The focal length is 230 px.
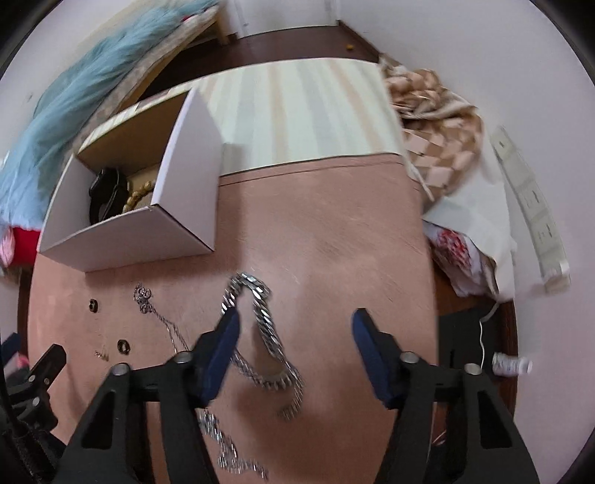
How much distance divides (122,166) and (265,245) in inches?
7.76

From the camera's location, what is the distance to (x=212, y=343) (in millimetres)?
82

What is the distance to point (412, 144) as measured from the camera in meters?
0.49

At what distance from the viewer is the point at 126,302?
156 mm

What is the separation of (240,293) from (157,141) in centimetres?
17.0

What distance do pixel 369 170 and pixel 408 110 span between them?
1.743ft

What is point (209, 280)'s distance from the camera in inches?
6.05

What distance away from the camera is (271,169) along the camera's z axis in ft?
0.59

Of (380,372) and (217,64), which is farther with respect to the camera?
(217,64)

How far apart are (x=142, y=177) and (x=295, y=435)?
27.2 centimetres

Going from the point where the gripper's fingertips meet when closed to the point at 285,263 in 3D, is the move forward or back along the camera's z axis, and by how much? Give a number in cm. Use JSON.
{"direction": "forward", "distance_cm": 2.3}

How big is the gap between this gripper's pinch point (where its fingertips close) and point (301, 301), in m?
0.01

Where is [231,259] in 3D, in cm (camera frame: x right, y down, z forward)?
(-4.5, 0.4, 15.7)

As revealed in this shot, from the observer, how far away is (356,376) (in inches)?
4.83

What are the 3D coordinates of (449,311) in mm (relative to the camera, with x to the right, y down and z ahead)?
(419, 159, 508)

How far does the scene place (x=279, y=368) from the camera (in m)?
0.13

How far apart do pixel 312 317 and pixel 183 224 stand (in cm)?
9.6

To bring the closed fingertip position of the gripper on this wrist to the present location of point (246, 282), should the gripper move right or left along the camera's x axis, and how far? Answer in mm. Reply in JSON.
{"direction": "left", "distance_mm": 34}

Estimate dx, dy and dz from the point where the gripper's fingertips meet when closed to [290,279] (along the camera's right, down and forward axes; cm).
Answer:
(-0.5, -1.9, 1.9)

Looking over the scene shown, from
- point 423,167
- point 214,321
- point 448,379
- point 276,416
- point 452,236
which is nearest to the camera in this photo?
point 448,379

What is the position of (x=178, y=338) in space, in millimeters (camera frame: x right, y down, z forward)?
(-85, 62, 142)

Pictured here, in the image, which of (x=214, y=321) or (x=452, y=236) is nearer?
(x=214, y=321)

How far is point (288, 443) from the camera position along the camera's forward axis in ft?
0.36

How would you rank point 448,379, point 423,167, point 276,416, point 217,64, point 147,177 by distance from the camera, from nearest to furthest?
point 448,379 → point 276,416 → point 147,177 → point 423,167 → point 217,64

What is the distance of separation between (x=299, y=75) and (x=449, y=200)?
0.45 m

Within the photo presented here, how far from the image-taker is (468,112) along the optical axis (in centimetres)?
38.2

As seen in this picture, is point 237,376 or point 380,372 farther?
point 237,376
